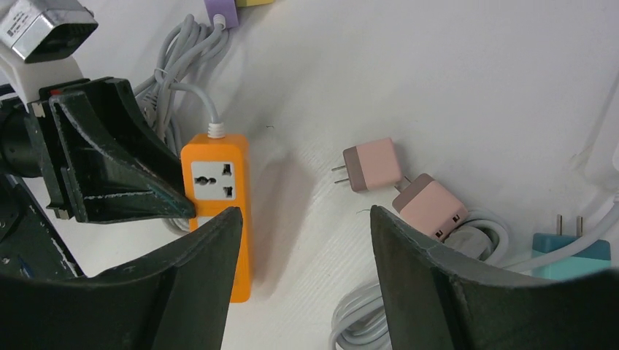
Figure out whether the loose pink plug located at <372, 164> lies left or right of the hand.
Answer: Right.
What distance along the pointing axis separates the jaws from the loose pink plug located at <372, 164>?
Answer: Still 10.4 centimetres.
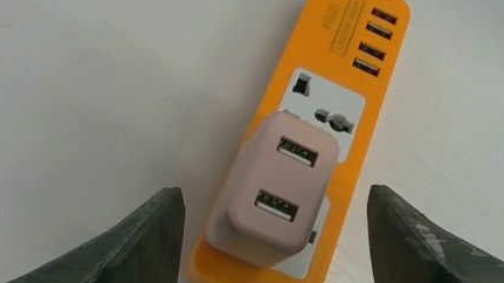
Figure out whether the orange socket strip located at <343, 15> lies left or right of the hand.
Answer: Right.
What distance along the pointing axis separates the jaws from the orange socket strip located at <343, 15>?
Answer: Still 10.9 centimetres.
